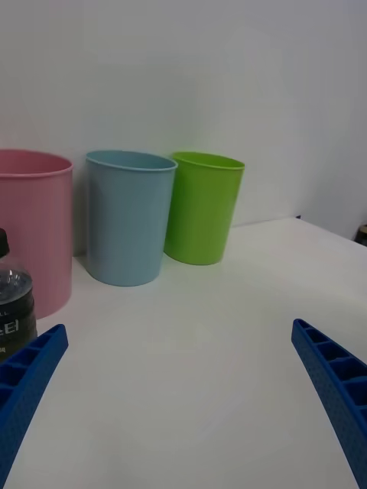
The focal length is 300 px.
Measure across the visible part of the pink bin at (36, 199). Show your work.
Physical size: about 25.6 cm
Edge pixels: (36, 152), (36, 315)
Size in pixels = 315 - 152 = 163 px
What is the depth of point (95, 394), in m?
0.348
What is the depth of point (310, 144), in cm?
95.9
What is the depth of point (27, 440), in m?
0.292
